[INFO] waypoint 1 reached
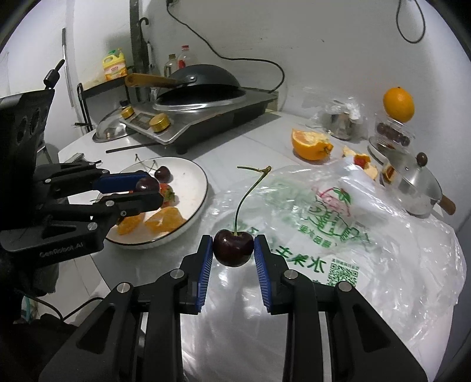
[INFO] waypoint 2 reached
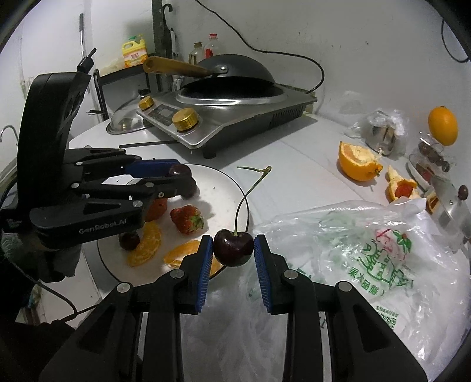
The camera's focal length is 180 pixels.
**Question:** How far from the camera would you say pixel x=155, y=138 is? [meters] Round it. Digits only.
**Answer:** 0.40

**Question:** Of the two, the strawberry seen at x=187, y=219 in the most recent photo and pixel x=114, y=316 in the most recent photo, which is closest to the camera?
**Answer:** pixel x=114, y=316 in the most recent photo

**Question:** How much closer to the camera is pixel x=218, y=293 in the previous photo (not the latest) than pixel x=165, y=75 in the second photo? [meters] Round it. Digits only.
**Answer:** 0.68

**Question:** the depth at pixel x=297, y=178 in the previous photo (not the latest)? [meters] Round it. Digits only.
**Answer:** 0.21

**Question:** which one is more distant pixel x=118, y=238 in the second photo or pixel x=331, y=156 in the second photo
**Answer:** pixel x=331, y=156 in the second photo

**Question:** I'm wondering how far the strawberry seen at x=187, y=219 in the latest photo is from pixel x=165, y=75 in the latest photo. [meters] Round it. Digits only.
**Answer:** 1.03

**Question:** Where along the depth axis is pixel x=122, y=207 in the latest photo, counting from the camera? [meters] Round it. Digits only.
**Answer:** 0.10

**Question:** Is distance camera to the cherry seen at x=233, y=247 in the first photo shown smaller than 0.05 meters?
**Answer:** nope

